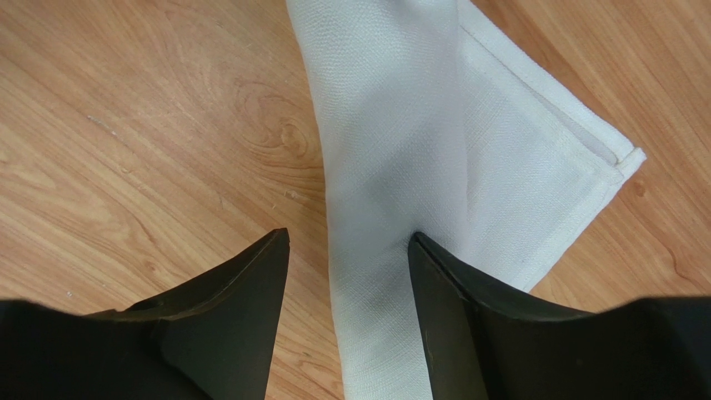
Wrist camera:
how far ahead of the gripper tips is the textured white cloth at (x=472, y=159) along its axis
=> 4.0 centimeters
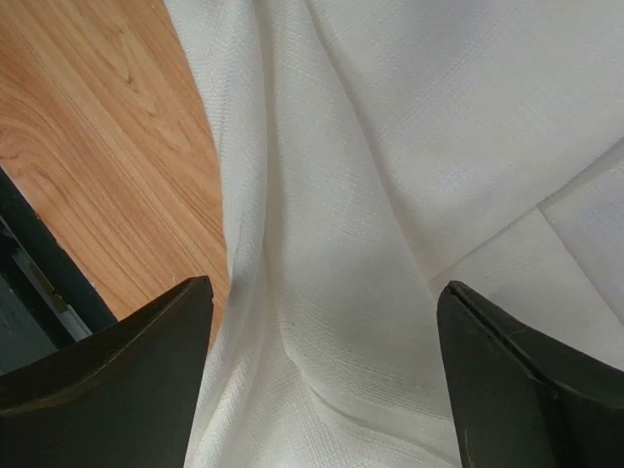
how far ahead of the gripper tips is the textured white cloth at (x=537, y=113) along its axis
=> 4.4 centimeters
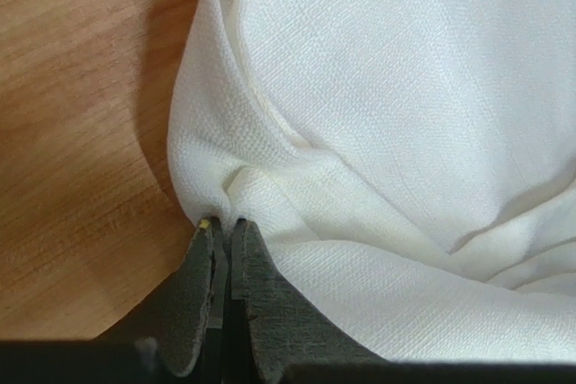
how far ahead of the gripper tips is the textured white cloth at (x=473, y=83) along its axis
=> 5.5 centimeters
